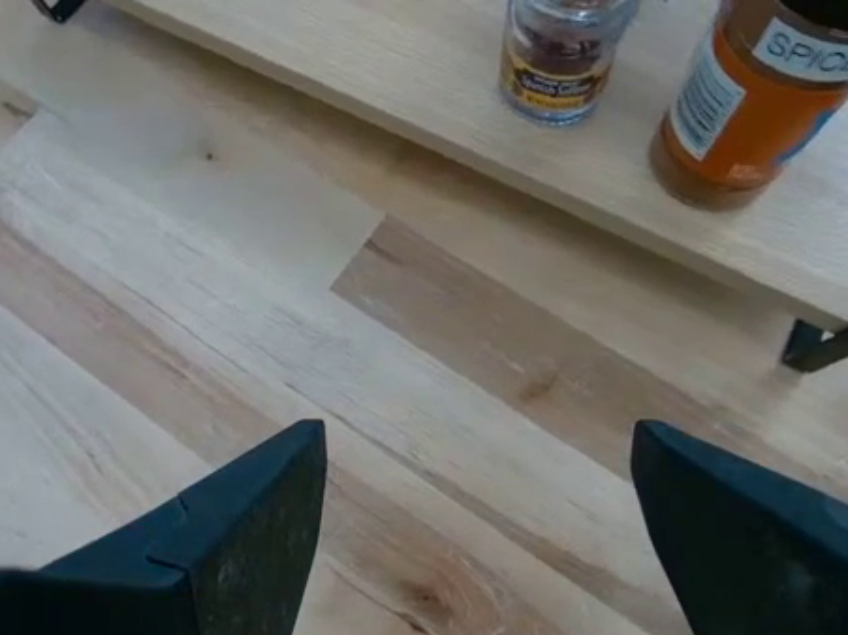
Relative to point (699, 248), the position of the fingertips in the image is lower.
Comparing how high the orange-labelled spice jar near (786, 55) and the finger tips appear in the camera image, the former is higher.
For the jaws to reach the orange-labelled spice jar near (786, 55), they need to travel 80 mm to the right, 70 mm up and 71 mm forward.
